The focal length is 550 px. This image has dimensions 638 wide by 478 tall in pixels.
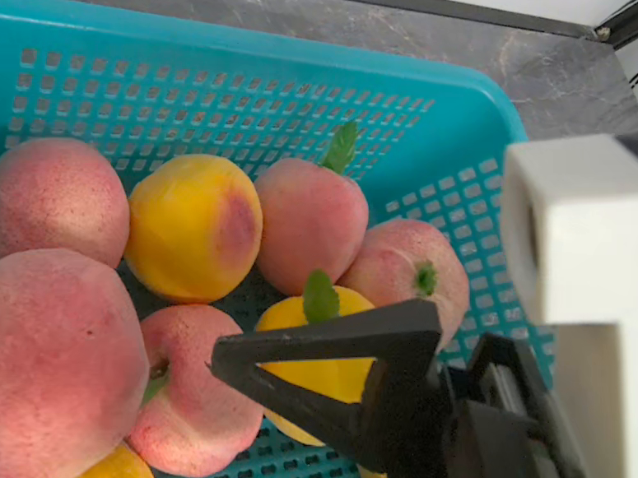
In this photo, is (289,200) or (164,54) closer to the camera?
(164,54)

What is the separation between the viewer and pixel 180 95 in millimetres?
270

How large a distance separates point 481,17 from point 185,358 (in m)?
0.544

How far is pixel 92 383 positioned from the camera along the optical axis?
16.7 centimetres

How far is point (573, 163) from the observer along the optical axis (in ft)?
0.432

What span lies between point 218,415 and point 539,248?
0.161 metres

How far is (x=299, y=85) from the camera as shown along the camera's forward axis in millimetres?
301

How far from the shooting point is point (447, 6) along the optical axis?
2.051 feet

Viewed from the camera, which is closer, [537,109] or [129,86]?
[129,86]

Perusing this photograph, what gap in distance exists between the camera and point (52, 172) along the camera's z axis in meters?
0.215

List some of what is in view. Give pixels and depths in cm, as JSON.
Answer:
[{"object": "basket", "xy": [156, 44], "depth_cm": 23.6}, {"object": "peaches", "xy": [190, 229], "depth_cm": 25.4}]

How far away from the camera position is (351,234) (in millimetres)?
319

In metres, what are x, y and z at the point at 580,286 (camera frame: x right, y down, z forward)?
(0.047, 0.008, 0.125)

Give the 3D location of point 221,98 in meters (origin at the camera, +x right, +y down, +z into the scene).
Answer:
(-0.052, -0.069, 0.284)

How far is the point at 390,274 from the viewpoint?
33.7 cm

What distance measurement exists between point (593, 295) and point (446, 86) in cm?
25.3

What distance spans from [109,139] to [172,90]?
0.145 ft

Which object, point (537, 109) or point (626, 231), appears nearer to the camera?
point (626, 231)
